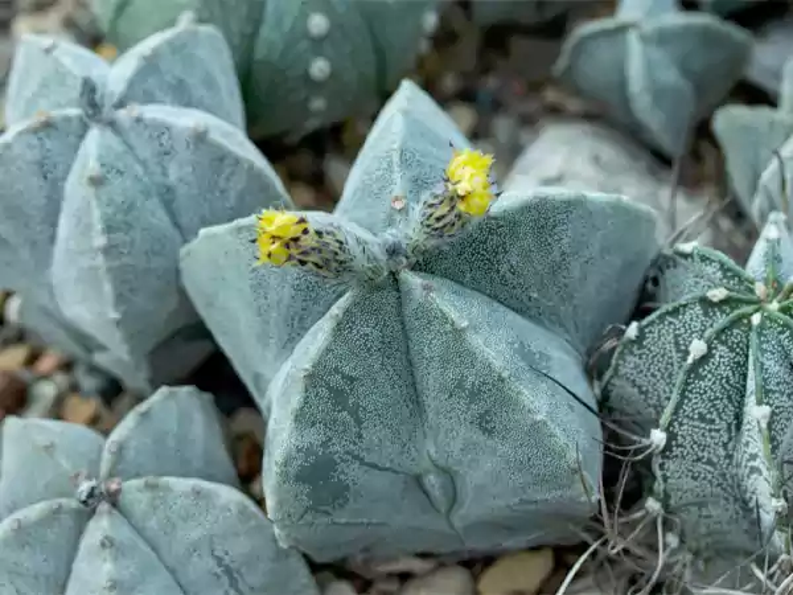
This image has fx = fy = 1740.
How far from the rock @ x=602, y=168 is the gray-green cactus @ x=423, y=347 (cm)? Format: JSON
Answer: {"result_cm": 16.4}
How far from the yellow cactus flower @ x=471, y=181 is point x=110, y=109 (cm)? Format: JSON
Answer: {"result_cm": 12.9}
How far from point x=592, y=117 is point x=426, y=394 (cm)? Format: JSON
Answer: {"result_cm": 21.7}
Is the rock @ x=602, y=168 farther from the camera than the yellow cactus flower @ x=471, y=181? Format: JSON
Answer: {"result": true}
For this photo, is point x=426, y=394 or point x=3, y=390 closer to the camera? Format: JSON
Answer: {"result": "point x=426, y=394"}
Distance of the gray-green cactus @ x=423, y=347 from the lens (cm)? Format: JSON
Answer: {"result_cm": 43.7}
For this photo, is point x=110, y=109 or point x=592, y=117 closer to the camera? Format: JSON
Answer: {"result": "point x=110, y=109"}
